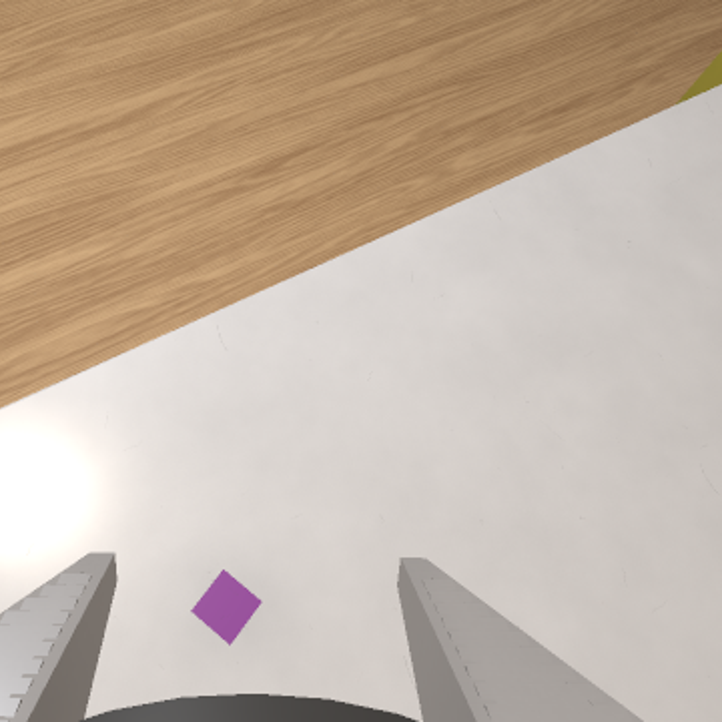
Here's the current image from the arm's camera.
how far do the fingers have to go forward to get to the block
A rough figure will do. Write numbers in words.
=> one hundred seventy-eight millimetres
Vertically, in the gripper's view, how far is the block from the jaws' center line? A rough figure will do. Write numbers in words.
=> down one hundred seventy-six millimetres
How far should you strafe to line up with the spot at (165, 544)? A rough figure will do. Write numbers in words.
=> left sixty-one millimetres
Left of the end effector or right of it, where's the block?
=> left
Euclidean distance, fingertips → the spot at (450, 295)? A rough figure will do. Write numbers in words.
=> three hundred seventy-nine millimetres
